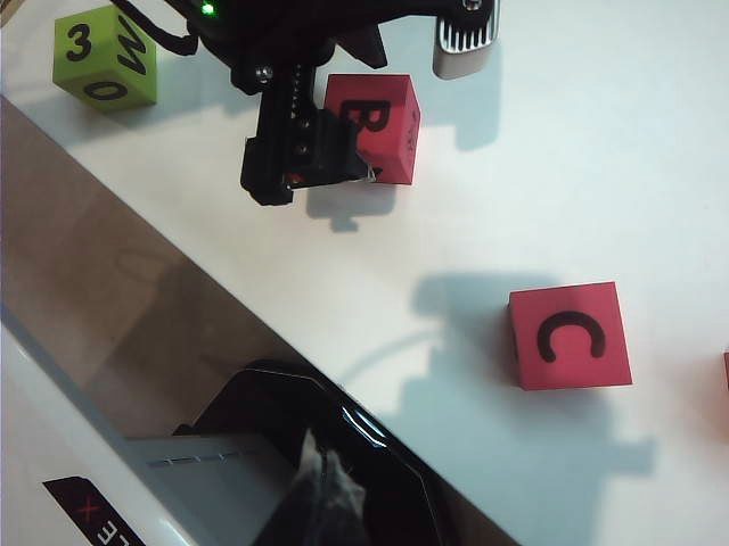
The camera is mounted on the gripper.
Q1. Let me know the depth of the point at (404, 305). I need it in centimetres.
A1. 33.3

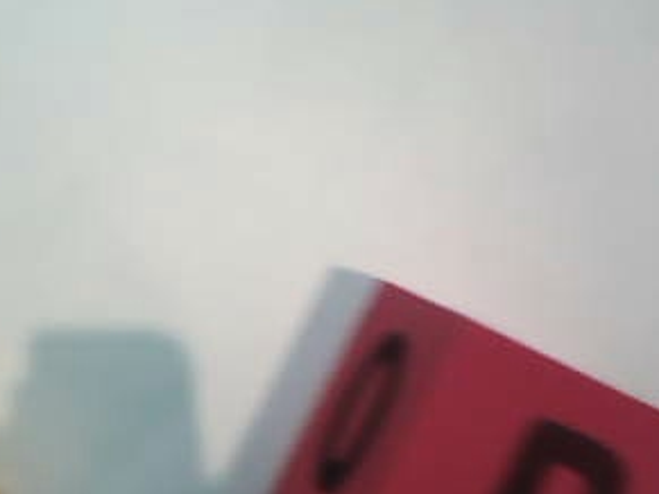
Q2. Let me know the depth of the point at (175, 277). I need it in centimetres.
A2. 20.2

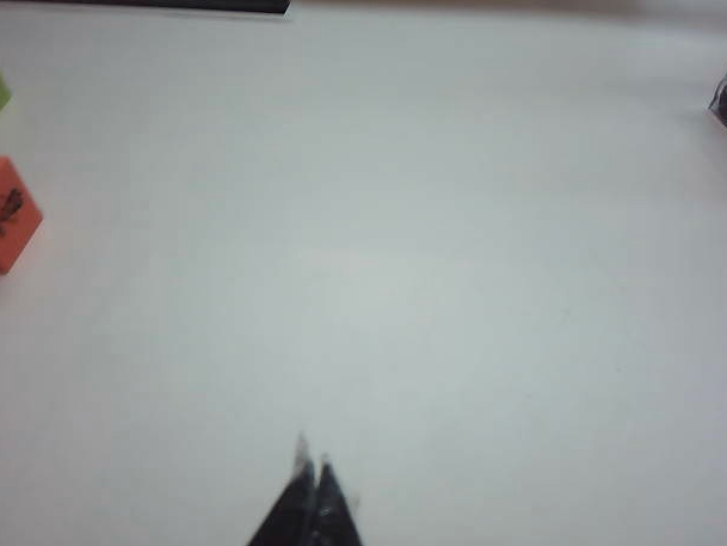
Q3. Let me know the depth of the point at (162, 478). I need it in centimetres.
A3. 25.4

